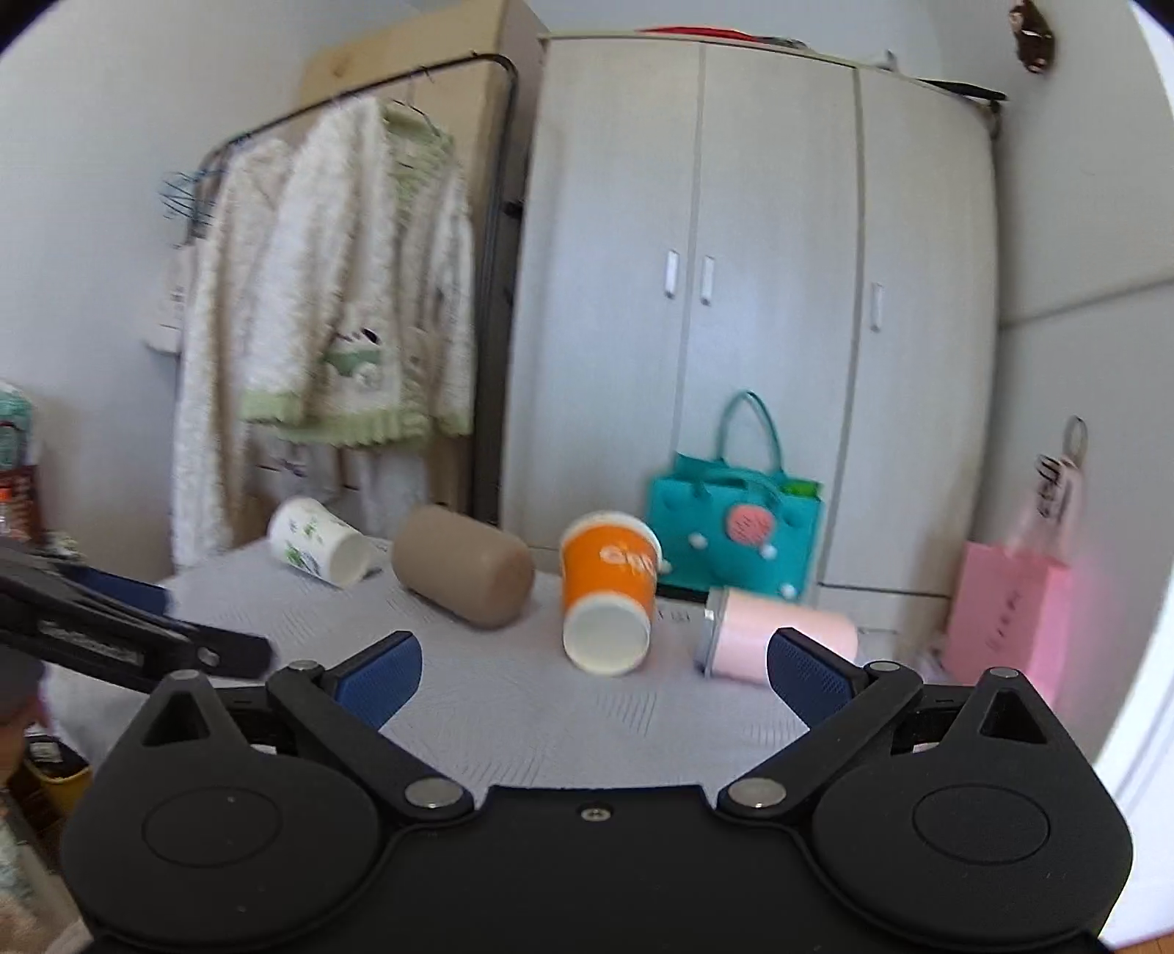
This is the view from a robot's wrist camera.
Pushing the teal bag at column 739, row 528 to the orange paper cup moves it, in depth from the camera, closer
Relative to the pink paper bag at column 1012, row 601, the orange paper cup in camera depth is closer.
To reach the horizontal middle of the picture, the pink paper bag at column 1012, row 601 must slide left.
compared to the teal bag at column 739, row 528, the pink paper bag at column 1012, row 601 is more to the right in this shot.
Moving the pink paper bag at column 1012, row 601 over to the orange paper cup requires a horizontal shift in the frame to the left.
